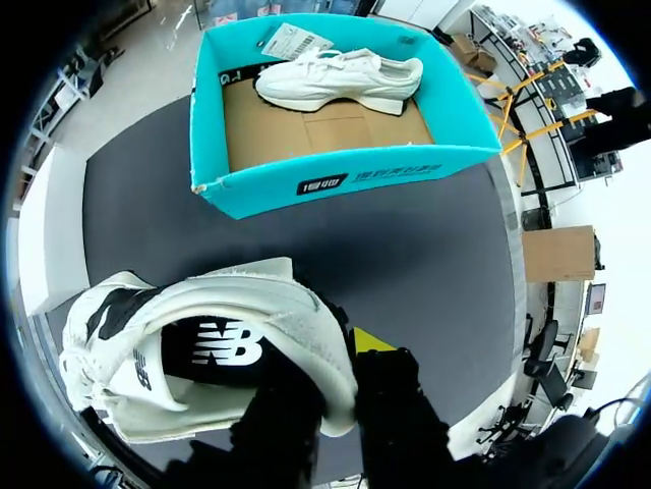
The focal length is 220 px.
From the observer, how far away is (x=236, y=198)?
19.4 centimetres

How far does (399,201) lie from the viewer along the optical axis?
0.358m

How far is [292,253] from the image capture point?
1.023ft

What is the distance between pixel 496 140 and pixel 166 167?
0.548 m

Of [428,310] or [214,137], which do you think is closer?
[214,137]

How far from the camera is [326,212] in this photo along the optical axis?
0.325 metres

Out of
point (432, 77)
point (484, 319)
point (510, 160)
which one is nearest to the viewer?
point (432, 77)

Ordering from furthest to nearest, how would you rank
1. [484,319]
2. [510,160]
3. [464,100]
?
[510,160] → [484,319] → [464,100]

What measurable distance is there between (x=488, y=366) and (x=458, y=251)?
37.6cm

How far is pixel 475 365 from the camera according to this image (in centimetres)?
41.5

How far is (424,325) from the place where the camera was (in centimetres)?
36.9

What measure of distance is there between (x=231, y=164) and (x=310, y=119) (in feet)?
0.504

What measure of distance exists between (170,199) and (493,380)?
0.924m

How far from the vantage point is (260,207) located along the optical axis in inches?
10.51

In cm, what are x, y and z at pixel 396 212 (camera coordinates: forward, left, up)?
(35.5, -9.5, 6.6)

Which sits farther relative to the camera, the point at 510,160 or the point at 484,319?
the point at 510,160

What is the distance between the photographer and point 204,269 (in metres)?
0.277

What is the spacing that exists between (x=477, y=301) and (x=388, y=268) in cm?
25.7

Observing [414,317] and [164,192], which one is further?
[414,317]

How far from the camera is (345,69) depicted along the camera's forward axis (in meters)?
0.236

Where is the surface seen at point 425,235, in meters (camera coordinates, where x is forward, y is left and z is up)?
(0.370, -0.156, 0.027)

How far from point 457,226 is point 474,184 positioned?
5.05 inches

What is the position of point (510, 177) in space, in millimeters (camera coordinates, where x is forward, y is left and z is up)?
(1570, -1717, 740)
